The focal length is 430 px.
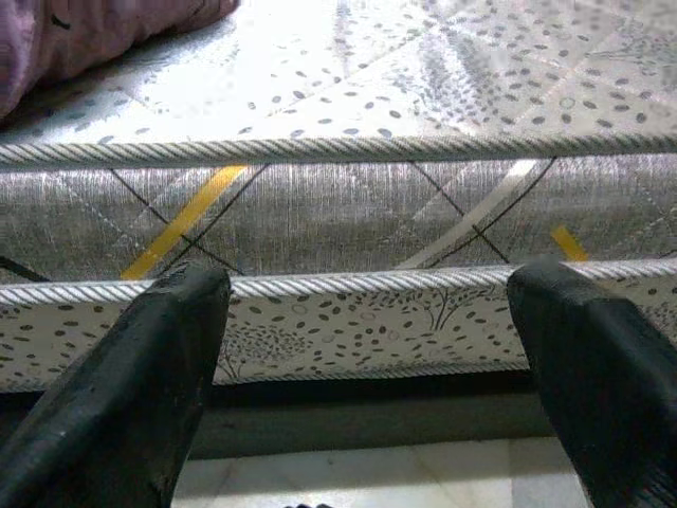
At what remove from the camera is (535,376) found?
93 millimetres

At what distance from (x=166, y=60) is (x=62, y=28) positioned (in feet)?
0.200

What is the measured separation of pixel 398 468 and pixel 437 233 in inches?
15.24

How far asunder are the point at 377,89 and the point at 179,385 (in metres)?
0.225

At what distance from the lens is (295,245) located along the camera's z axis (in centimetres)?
22.4

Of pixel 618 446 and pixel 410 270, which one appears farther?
pixel 410 270

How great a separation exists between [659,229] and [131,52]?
0.332 m

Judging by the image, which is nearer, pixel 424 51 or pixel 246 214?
pixel 246 214

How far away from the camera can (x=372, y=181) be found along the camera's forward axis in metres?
0.217

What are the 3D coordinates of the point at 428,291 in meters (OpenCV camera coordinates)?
(0.053, 0.025, 0.256)

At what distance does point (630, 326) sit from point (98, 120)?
250mm

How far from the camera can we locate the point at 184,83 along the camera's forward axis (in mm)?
254

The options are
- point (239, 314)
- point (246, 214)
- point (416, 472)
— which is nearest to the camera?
point (246, 214)

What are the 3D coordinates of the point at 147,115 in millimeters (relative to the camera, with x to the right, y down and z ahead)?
(-103, -72, 232)

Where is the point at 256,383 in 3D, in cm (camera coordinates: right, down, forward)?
(-6.7, 10.9, 35.1)

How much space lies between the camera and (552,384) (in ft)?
0.275

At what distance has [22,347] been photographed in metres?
0.269

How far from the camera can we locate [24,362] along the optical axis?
11.35 inches

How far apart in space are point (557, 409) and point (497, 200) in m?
0.155

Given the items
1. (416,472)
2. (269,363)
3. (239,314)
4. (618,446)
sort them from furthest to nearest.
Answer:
(416,472)
(269,363)
(239,314)
(618,446)

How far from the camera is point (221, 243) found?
0.220 m

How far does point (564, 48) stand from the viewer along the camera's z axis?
0.949 ft

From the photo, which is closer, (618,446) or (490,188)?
(618,446)
